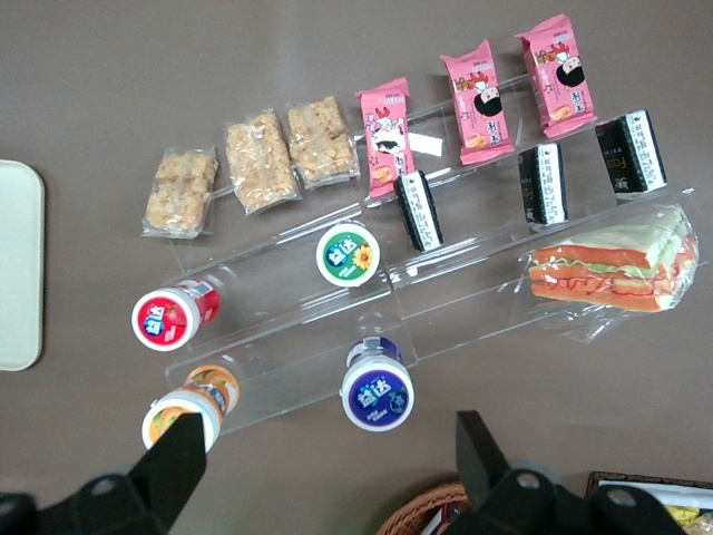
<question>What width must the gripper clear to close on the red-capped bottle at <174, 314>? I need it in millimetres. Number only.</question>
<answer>51</answer>
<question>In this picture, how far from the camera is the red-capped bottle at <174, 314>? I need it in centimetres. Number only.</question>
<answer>37.9</answer>
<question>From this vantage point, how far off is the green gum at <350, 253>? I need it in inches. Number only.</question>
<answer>14.7</answer>
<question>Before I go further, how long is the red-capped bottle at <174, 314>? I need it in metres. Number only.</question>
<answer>0.092</answer>
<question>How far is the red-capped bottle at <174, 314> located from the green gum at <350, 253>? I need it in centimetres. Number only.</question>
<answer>16.5</answer>
